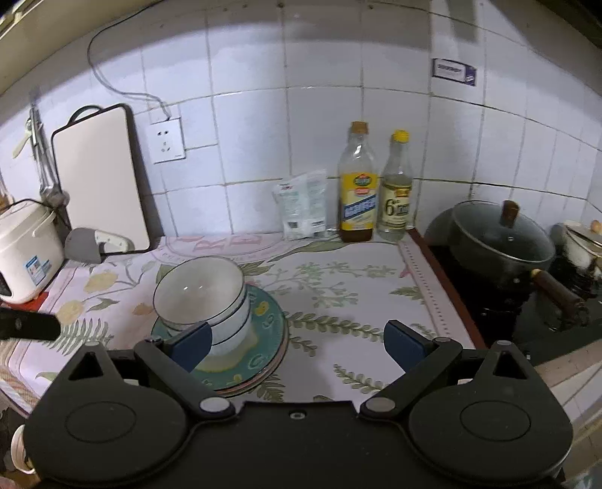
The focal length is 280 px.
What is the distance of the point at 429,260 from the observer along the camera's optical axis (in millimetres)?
562

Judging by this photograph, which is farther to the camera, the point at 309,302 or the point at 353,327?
the point at 309,302

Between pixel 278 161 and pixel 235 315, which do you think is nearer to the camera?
pixel 235 315

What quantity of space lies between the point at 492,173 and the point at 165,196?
0.84 metres

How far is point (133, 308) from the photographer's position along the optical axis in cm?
47.8

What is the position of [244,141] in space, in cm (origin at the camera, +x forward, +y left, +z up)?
(55.3, 11.2, 25.5)

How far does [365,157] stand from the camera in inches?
20.90

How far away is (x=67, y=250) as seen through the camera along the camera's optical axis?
60.1 centimetres

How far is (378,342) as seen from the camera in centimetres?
40.3

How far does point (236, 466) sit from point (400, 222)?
622mm

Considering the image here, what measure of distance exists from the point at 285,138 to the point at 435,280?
1.391 ft

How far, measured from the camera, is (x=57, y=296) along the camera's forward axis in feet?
1.65

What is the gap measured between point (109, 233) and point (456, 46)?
0.95 metres

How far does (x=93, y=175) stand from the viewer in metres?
0.53

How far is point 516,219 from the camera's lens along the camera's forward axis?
0.46 meters

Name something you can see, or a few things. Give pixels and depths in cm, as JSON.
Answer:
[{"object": "teal plate", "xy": [269, 331], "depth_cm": 39.2}, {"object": "plastic packet", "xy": [303, 207], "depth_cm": 60.3}, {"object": "lidded black pot", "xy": [500, 236], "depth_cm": 43.6}]

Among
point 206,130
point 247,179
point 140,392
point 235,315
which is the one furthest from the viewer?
point 247,179

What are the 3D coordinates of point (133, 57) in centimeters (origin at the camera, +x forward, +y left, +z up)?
(40.8, 35.5, 44.3)
